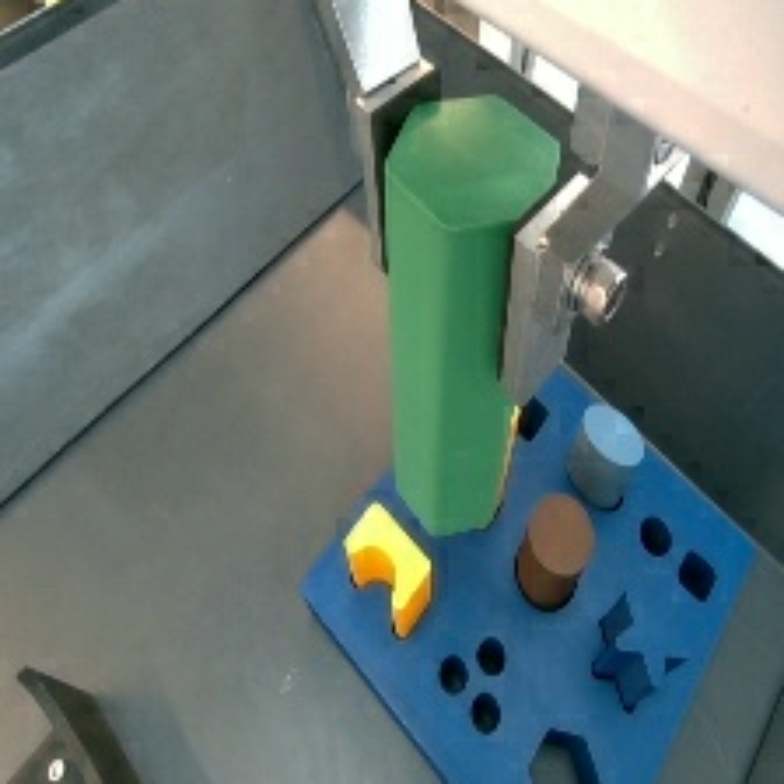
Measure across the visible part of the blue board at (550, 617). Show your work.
Physical size ≈ 23.6 cm
Endpoints: (421, 747), (685, 483)
Size in the image = √((685 − 421)² + (747 − 483)²) = 373 px
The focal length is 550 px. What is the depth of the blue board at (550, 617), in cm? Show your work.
Distance from the camera = focal length × physical size / size in the image = 550 × 23.6 / 373 = 34.8 cm
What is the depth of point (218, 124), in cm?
50.7
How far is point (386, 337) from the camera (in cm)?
51.0
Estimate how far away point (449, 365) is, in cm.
13.5
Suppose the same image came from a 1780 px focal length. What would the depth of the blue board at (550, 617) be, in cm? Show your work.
Distance from the camera = focal length × physical size / size in the image = 1780 × 23.6 / 373 = 112.6 cm
